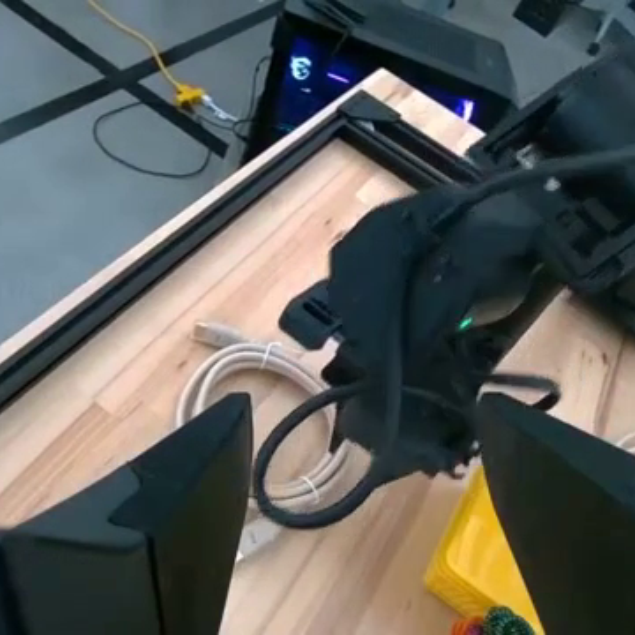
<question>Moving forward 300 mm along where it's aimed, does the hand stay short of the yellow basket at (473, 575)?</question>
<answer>No</answer>
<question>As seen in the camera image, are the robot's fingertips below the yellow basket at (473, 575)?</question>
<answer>No</answer>
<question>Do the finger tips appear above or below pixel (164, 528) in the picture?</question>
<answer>Above</answer>
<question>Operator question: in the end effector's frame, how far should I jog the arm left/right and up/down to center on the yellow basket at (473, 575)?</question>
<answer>3.3 in to the right, 8.3 in down</answer>
